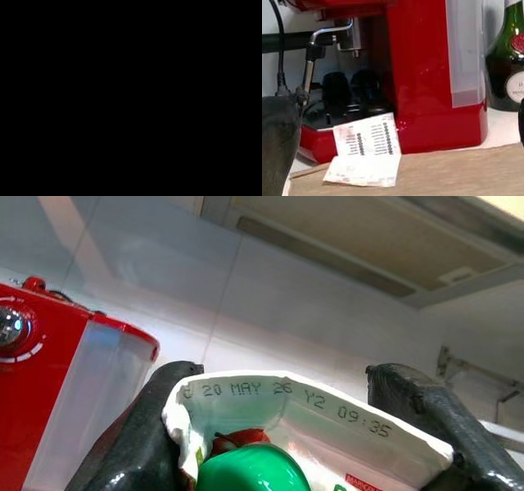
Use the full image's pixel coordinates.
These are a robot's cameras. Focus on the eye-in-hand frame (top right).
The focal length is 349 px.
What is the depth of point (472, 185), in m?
0.328
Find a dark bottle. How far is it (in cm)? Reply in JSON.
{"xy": [516, 56], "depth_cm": 54.0}
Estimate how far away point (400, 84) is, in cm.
41.0
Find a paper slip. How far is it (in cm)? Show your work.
Pixel: (364, 150)
Edges: (335, 147), (401, 150)
Size in pixels = √((401 - 335)² + (150 - 147)²) = 66 px
True size ≈ 7.5 cm
Distance = focal length × true size / size in pixels = 349 × 7.5 / 66 = 39.7 cm
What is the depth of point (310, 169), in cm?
38.3
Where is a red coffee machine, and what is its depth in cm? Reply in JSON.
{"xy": [389, 26], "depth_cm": 40.4}
